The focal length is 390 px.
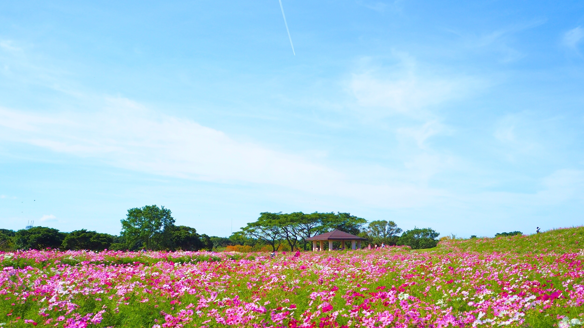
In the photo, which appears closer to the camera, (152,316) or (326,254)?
(152,316)

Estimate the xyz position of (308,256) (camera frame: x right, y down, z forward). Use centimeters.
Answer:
(82, 469, 1932)

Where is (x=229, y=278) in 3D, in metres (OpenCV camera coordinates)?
(-1.56, 2.88, 9.62)

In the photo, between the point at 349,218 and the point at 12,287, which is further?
the point at 349,218

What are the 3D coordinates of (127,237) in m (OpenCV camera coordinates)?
(-20.69, 9.33, 48.75)

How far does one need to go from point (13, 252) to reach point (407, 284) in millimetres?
17256

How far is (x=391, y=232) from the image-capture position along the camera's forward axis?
5658 cm

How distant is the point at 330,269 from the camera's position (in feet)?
34.8

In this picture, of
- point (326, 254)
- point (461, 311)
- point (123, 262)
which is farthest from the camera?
point (326, 254)

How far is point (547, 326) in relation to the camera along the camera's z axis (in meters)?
4.65

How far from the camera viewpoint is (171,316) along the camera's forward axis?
600cm

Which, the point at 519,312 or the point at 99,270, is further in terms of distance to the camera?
the point at 99,270

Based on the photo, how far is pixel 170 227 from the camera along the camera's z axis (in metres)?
51.2

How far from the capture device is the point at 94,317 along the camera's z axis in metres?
5.85

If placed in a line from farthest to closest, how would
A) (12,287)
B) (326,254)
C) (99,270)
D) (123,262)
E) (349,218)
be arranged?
(349,218)
(326,254)
(123,262)
(99,270)
(12,287)

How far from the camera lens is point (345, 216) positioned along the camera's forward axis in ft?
198

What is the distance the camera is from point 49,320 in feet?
18.4

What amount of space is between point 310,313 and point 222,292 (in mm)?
2659

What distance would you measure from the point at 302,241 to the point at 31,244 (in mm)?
35575

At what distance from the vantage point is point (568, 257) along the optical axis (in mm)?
11963

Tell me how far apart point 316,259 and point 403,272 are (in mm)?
5840

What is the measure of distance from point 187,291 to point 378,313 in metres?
4.33

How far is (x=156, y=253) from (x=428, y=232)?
43.9 m
